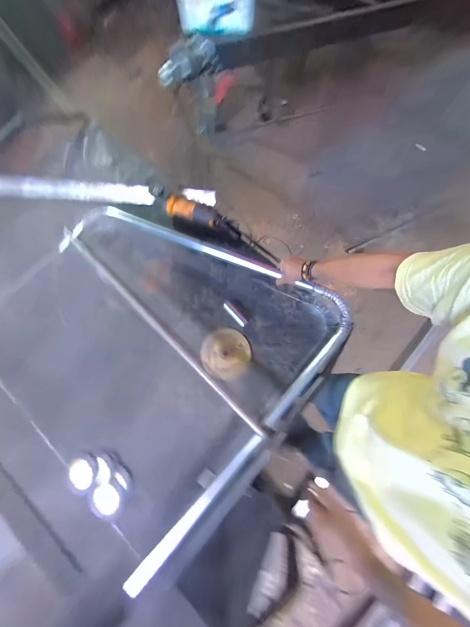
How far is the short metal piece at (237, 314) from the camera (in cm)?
79.1
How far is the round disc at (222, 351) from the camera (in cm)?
75.7
